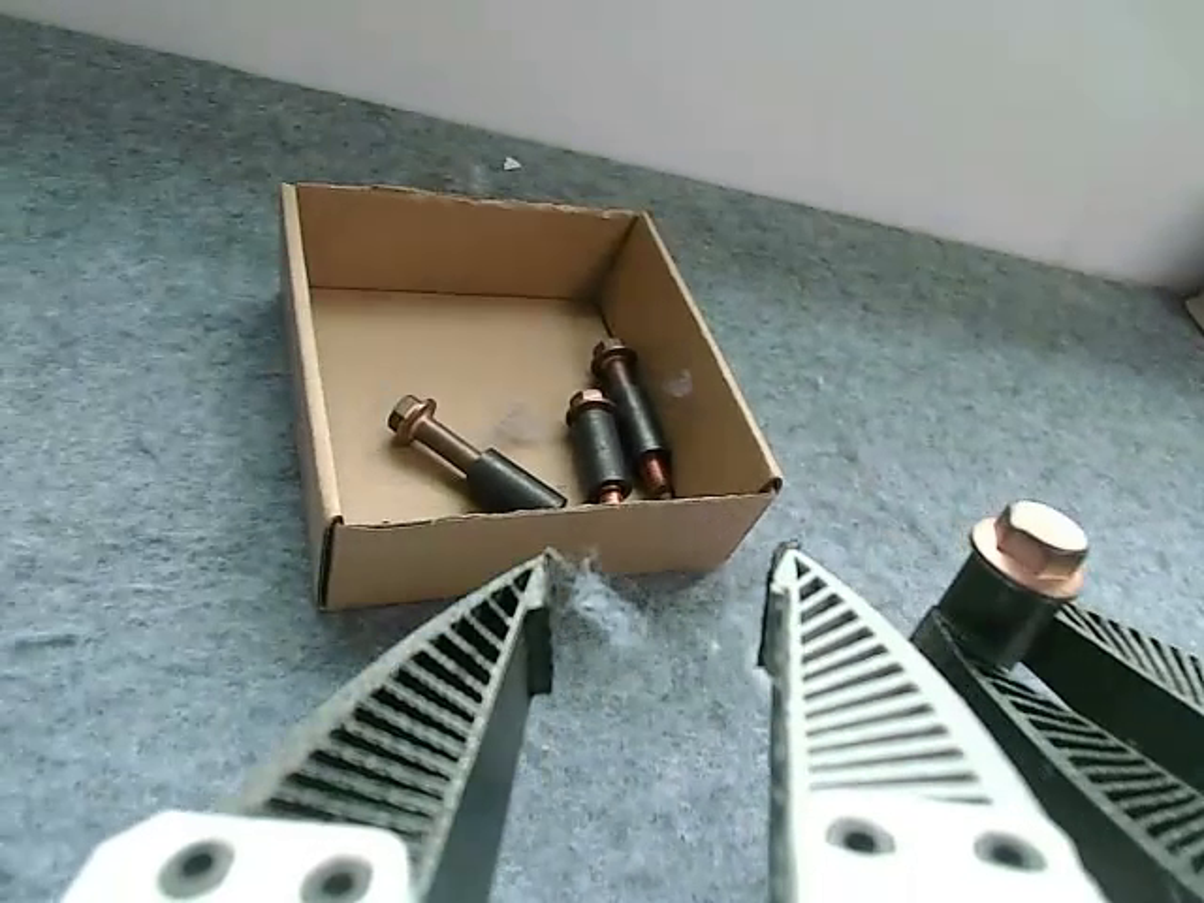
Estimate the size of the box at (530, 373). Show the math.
Actual span ~ 15.3 cm
Edges: (299, 398), (719, 353)
Apparent span = sqrt((719 - 299)**2 + (398 - 353)**2) = 422 px
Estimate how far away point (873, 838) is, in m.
0.077
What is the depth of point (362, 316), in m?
0.350
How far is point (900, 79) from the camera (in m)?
0.478
